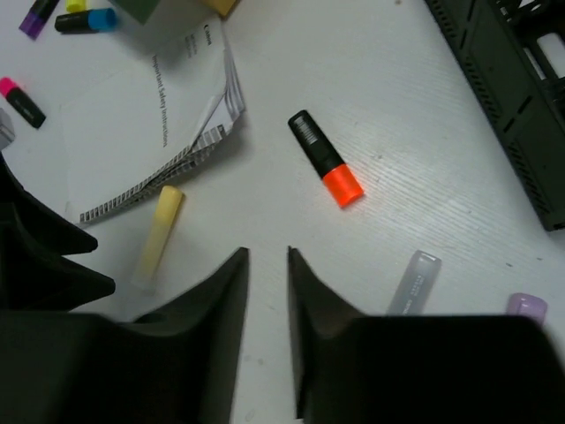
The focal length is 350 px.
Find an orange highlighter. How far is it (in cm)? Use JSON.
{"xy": [328, 163], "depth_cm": 32.2}
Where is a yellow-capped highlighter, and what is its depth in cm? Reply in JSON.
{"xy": [171, 196], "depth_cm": 37.6}
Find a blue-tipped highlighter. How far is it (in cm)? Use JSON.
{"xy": [99, 19], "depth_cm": 45.5}
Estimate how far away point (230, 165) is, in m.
0.375
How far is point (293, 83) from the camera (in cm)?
36.4
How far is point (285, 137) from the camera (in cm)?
35.8
